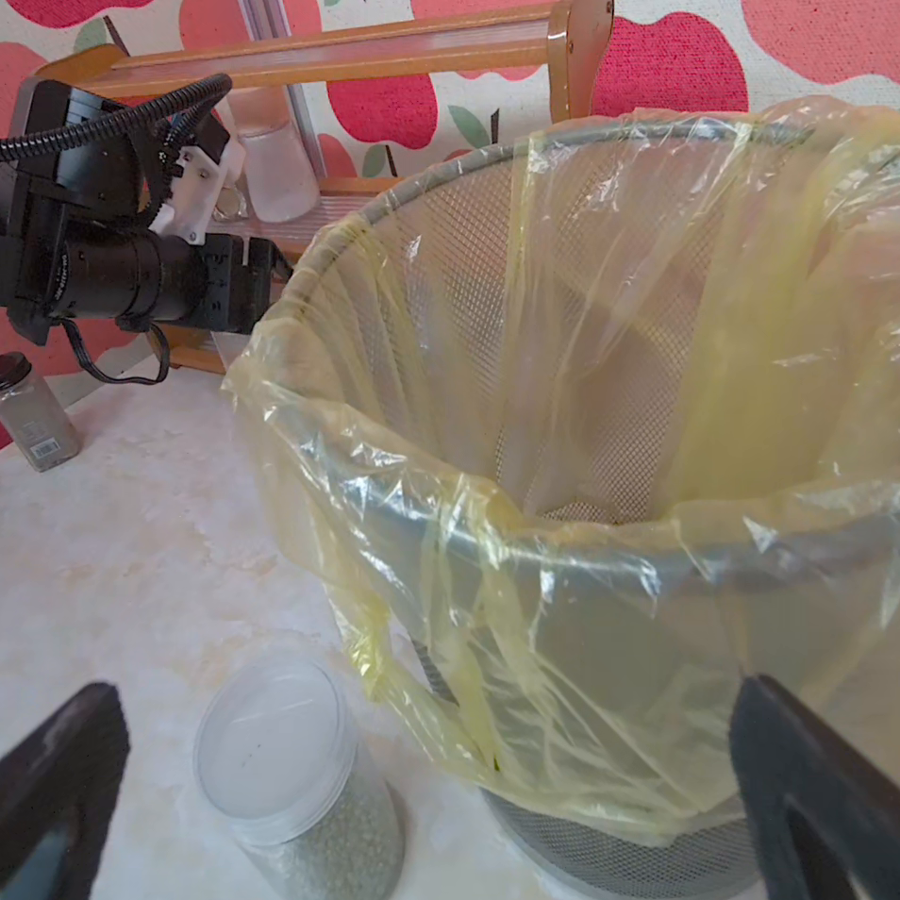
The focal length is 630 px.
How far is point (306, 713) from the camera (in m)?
0.27
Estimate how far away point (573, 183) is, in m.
0.30
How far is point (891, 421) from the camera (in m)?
0.17
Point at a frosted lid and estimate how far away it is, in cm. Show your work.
Pixel: (274, 741)
Edges: (225, 684), (326, 809)
Span in the image = sqrt((326 - 225)^2 + (809 - 684)^2) = 161 px
Real span: about 6.5 cm
Depth = focal length * real span / span in the image = 630 * 6.5 / 161 = 25.4 cm
